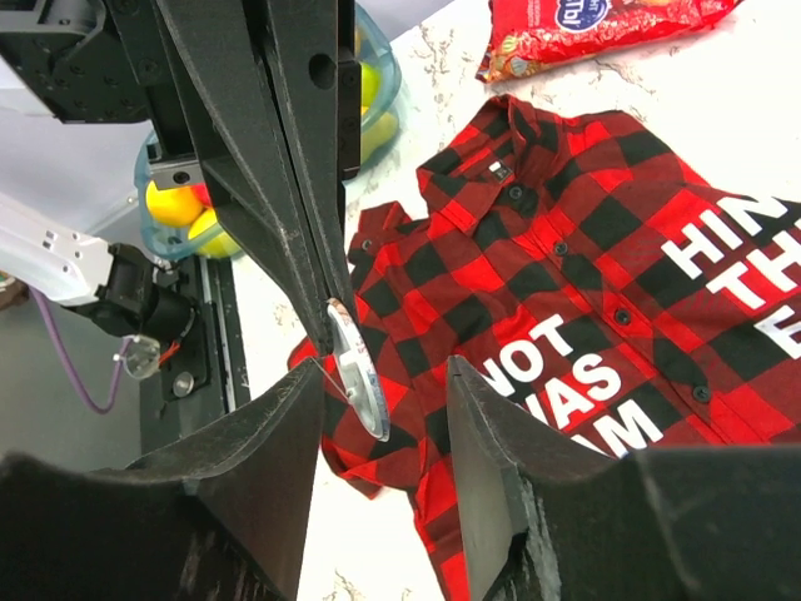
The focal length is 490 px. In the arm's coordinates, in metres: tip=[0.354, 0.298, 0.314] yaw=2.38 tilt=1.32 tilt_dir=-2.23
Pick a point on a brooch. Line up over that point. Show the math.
Brooch: at (353, 366)
Where the gripper would land: (383, 368)
Gap right in the picture ≈ -0.002 m
Gap up in the picture ≈ -0.004 m
Picture right, in the arm's axes = (cos(yaw), sin(yaw)) = (cos(2.38), sin(2.38)) = (-0.724, 0.690)
Picture up, in the arm's axes = (-sin(yaw), cos(yaw)) = (-0.690, -0.724)
Move = gap right · picture right + gap up · picture up = -0.002 · (-0.724, 0.690) + (-0.004) · (-0.690, -0.724) = (0.004, 0.002) m
Goal = tip + move = (0.354, 0.298) + (0.004, 0.002) = (0.358, 0.300) m
Distance to move = √(0.004² + 0.002²) = 0.004 m
Lined up before the move (within 0.02 m)? 0.004 < 0.02, so yes
